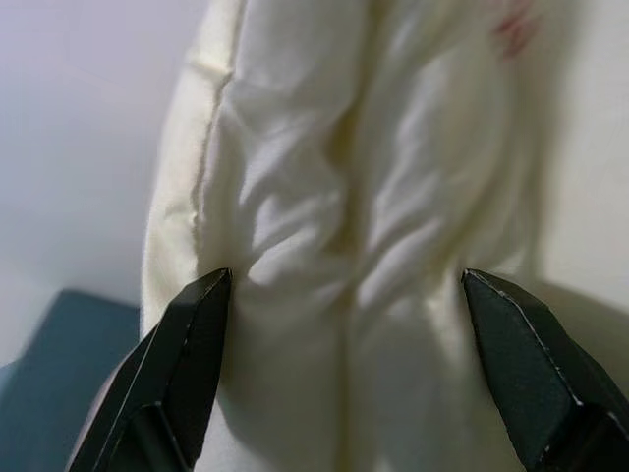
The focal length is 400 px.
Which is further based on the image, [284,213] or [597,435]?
[284,213]

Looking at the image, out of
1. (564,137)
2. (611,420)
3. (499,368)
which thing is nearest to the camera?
(611,420)

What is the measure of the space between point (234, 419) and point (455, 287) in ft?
0.213

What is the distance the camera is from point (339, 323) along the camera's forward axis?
10.2cm

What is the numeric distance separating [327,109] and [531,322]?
0.210 ft

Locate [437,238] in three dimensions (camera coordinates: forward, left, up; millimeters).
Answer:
(103, -32, -2)

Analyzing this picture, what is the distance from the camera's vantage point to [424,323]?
0.330 feet

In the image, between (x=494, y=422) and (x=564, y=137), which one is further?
(x=564, y=137)

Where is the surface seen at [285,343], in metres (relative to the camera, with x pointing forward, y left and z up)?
(0.099, 0.007, -0.028)

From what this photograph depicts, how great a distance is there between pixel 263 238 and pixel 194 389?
0.038 metres

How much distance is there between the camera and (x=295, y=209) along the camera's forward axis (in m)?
0.099

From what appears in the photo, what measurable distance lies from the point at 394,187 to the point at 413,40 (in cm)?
3.5

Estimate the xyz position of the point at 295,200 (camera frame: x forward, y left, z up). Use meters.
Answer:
(0.098, 0.004, 0.008)

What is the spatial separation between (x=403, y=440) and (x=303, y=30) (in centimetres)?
9.9

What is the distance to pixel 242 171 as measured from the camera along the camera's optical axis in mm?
97

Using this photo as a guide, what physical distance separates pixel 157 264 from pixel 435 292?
75 millimetres

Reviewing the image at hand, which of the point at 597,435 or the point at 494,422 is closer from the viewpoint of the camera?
the point at 597,435

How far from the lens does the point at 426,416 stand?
9.5cm

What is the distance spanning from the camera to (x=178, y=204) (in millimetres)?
102

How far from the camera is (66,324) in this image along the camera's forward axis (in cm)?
86.0

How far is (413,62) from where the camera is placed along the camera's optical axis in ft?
0.316

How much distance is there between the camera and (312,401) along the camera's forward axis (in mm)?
98

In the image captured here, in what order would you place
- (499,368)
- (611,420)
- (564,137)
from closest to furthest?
(611,420) → (499,368) → (564,137)
